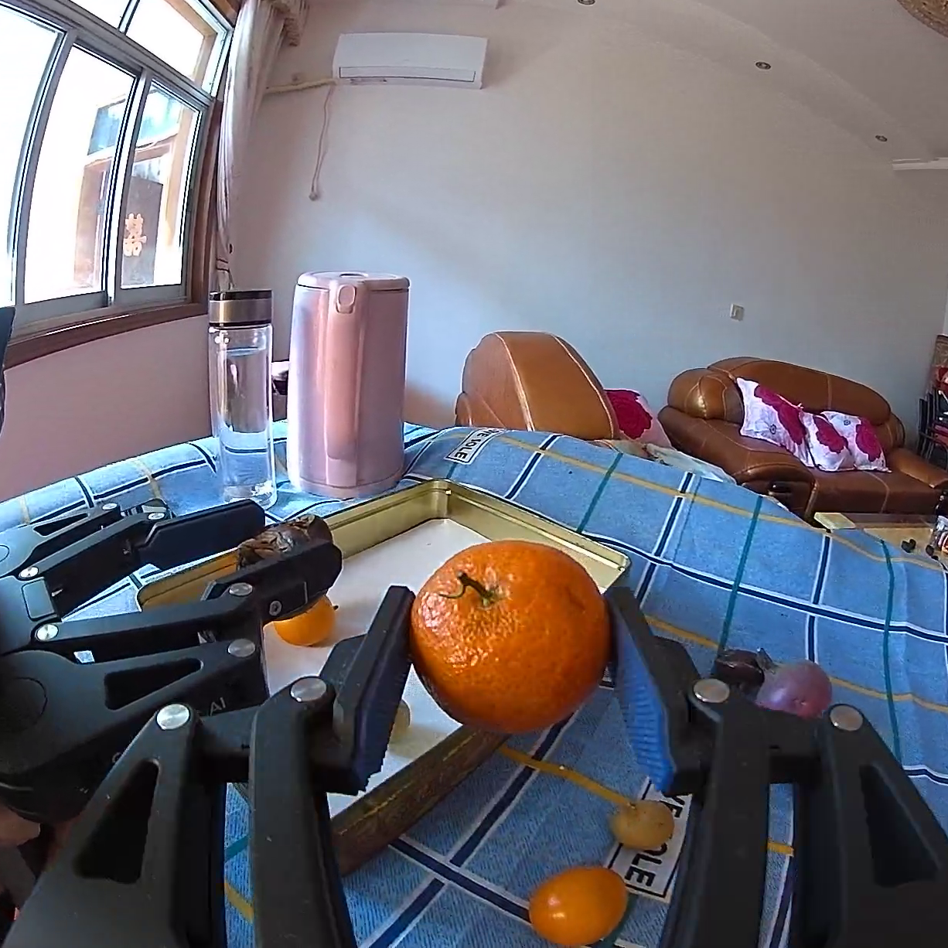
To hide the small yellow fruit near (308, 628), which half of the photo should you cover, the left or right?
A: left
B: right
A: left
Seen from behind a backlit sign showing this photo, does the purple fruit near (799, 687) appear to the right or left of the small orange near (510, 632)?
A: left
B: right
A: left
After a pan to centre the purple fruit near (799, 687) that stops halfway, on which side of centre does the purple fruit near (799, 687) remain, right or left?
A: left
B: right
B: right
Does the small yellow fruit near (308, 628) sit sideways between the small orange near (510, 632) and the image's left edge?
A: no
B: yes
B: yes
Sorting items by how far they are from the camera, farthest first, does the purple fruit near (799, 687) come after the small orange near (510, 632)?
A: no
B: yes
A: no
